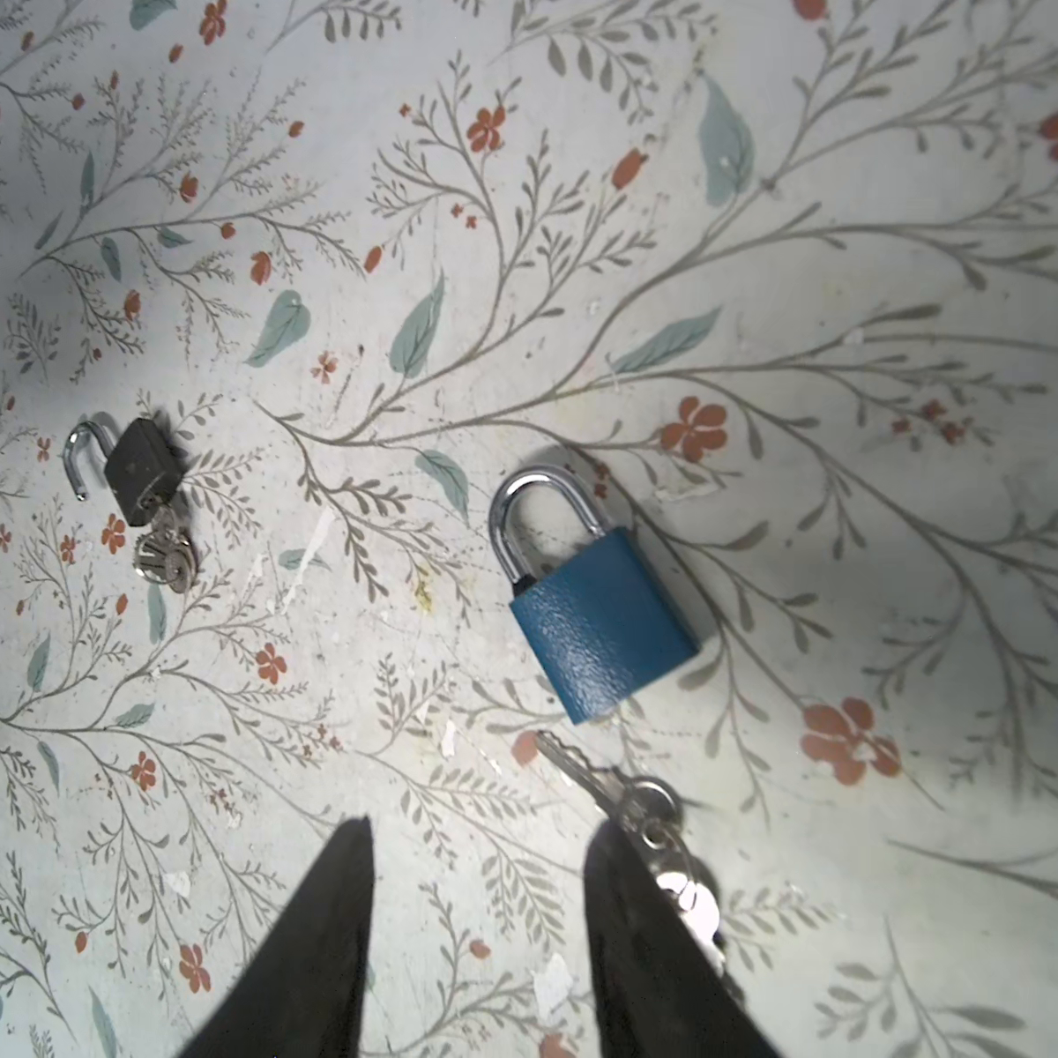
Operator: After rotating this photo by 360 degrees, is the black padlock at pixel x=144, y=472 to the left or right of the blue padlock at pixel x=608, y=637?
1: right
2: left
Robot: 2
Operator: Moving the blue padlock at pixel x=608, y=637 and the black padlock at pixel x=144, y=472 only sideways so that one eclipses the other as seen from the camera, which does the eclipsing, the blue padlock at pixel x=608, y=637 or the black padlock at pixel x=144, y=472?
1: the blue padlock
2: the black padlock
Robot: 1
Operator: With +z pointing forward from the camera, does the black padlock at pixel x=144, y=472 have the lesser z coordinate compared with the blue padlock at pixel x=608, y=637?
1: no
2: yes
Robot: 1
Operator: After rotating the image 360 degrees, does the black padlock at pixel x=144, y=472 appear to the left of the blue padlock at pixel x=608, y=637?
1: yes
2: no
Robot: 1
